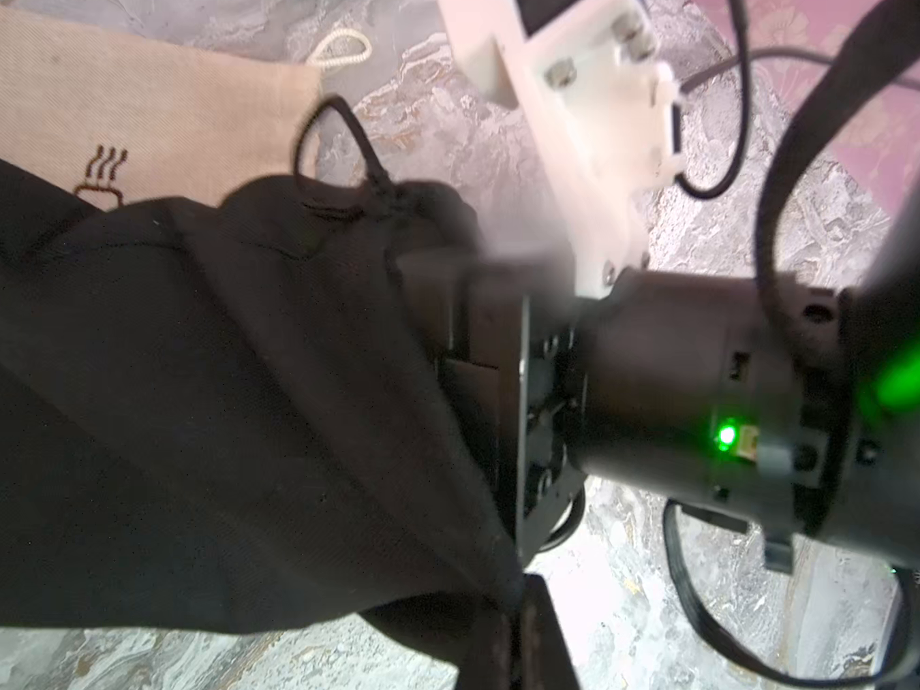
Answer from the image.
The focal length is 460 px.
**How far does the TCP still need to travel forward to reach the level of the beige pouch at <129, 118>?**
The beige pouch at <129, 118> is 19.5 cm ahead.

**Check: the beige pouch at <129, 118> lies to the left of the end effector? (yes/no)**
Yes

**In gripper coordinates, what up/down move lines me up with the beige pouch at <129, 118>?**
Move 7.6 cm up.

